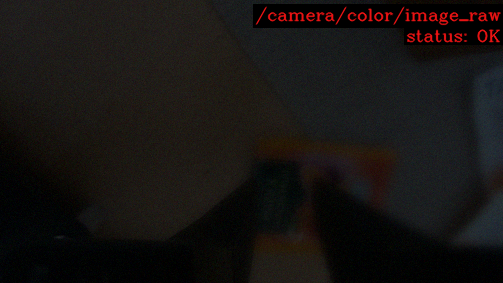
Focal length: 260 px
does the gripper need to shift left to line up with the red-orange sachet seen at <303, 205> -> no
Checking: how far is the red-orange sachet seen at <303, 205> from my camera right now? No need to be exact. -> 0.14 metres
